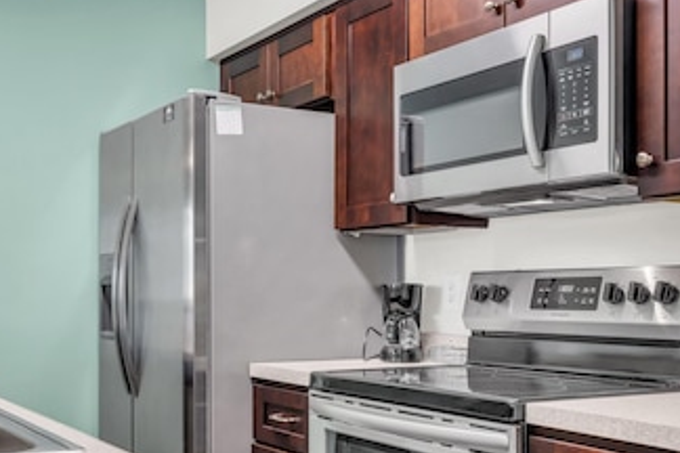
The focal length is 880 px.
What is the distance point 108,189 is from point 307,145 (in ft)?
2.87

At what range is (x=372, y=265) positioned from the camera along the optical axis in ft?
10.3

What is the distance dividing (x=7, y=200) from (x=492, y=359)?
187cm

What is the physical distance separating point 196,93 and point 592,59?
124 centimetres

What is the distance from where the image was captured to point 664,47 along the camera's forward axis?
6.73 ft

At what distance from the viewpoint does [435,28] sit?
2657 mm

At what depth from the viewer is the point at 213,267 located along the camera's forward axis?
2.72m

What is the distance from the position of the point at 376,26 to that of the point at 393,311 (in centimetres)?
94

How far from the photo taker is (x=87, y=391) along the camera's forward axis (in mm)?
3353

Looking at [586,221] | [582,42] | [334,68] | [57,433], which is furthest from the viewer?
[334,68]

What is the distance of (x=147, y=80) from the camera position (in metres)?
3.61

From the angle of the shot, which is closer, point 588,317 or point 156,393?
point 588,317

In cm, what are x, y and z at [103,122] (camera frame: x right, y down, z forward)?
(-95, -42, 348)

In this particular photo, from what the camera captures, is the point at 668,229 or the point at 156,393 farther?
the point at 156,393

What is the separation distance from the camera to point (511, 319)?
2619 millimetres

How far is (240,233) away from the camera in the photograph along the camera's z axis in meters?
2.79

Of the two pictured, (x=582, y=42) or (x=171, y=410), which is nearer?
(x=582, y=42)

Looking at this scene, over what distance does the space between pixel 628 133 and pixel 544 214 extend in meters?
0.63

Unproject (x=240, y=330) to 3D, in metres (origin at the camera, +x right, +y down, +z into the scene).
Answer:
(-0.32, 0.33, 2.78)

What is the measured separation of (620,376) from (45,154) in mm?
2216

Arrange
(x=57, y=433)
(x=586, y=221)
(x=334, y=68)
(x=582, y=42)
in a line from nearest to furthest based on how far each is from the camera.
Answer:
(x=57, y=433), (x=582, y=42), (x=586, y=221), (x=334, y=68)

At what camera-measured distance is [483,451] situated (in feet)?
6.35

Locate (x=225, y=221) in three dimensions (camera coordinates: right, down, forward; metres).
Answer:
(-0.36, -0.02, 2.76)
